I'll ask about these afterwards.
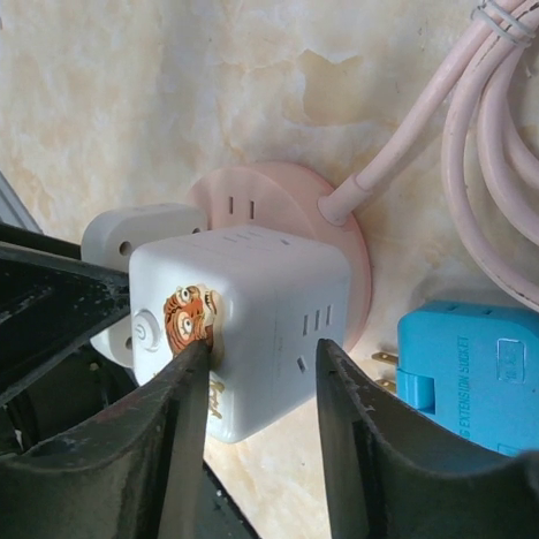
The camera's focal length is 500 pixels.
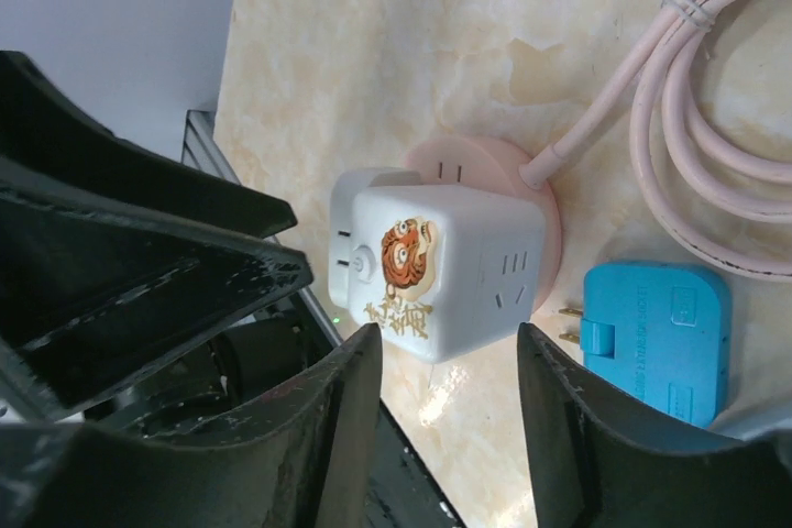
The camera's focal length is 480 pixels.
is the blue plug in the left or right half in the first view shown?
right
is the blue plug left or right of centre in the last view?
right
